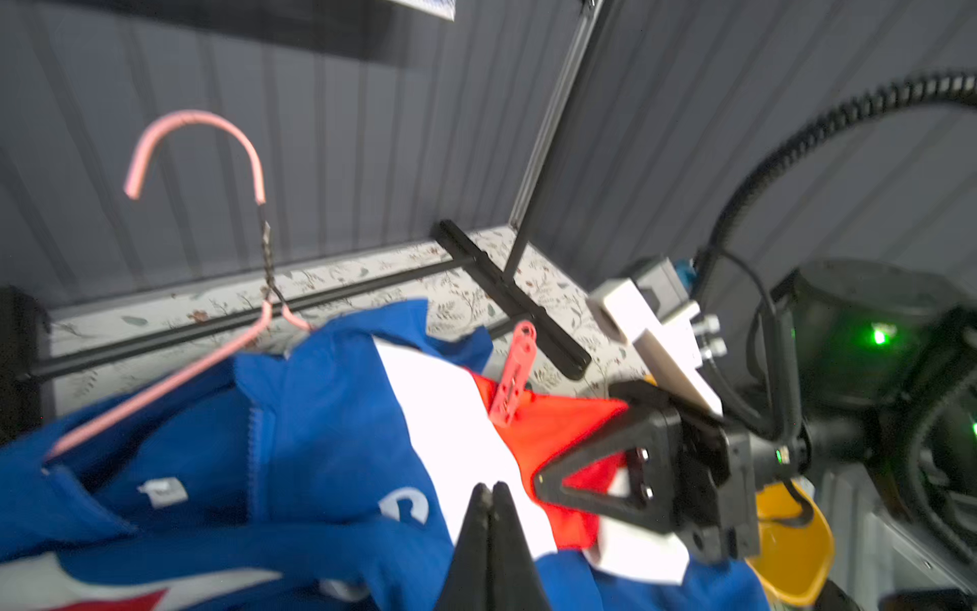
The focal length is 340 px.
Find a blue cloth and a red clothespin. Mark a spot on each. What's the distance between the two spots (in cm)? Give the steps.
Blue cloth: at (280, 438), depth ≈ 17.1 cm
Red clothespin: at (520, 359), depth ≈ 19.2 cm
Difference across the image ≈ 12.7 cm
Depth difference = 19.2 − 17.1 = 2.1 cm
Total distance = √(difference across the image² + depth difference²) = √(12.7² + 2.1²) = 12.9 cm
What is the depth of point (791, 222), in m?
0.514
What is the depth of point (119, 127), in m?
0.345
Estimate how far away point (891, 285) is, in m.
0.177
